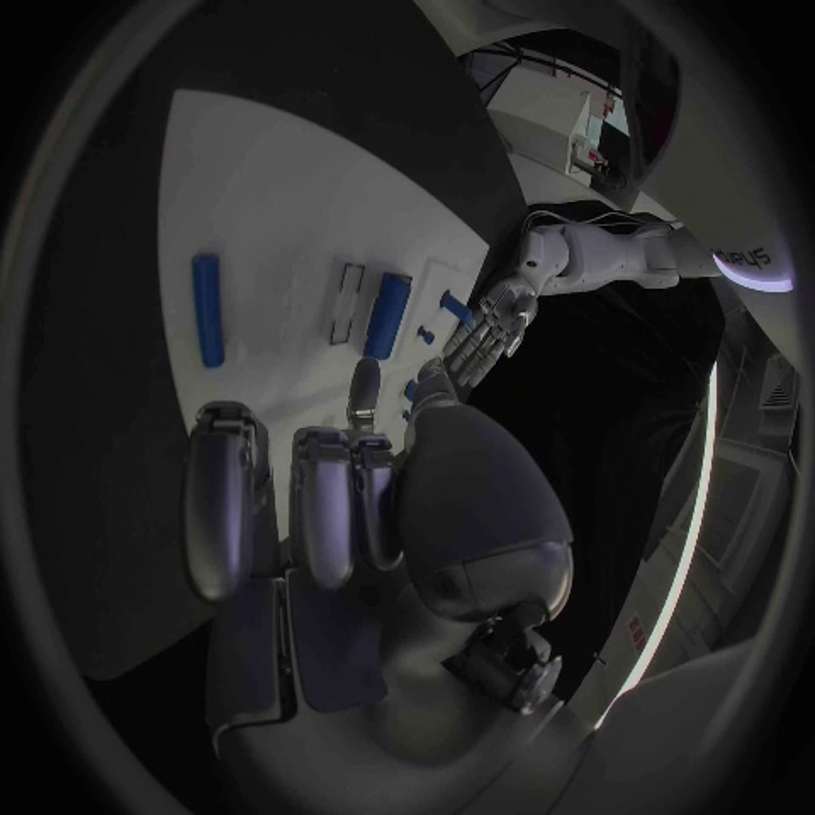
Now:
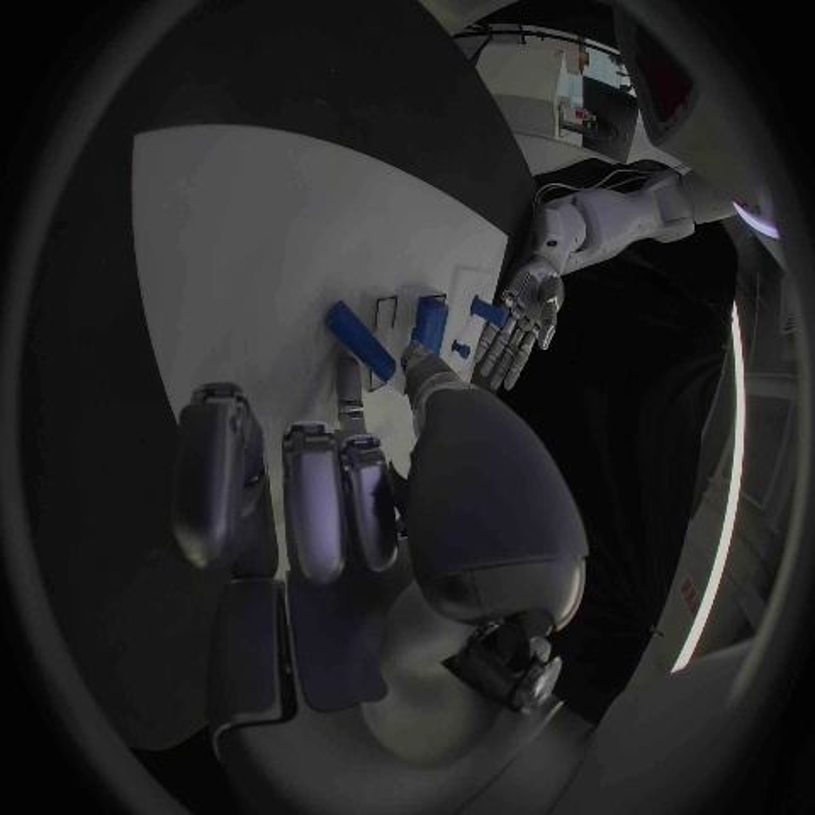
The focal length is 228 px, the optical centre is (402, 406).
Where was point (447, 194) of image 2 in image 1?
[429, 192]
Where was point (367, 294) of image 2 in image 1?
[338, 258]
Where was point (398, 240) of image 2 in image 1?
[374, 221]
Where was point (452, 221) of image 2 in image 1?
[430, 218]
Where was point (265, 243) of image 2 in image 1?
[261, 198]
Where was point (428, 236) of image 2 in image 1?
[404, 225]
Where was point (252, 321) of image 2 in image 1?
[240, 257]
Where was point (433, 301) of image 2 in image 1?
[399, 280]
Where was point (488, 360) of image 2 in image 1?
[458, 357]
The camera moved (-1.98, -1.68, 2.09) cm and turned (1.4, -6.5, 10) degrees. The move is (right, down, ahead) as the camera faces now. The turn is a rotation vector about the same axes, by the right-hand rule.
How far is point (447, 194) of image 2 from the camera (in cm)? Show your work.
Match in image 1: (429, 192)
Lens distortion: too large to triangulate
Depth ≈ 15.3 cm
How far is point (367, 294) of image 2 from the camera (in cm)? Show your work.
Match in image 1: (338, 258)
Lens distortion: too large to triangulate
Depth ≈ 13.5 cm
